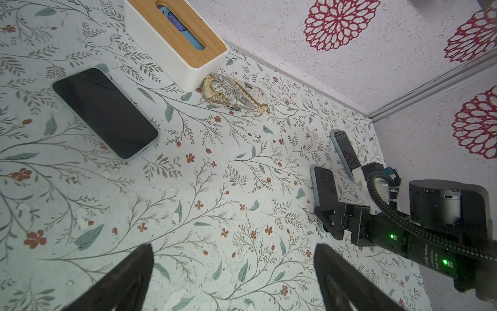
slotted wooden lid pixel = [175, 40]
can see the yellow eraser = no
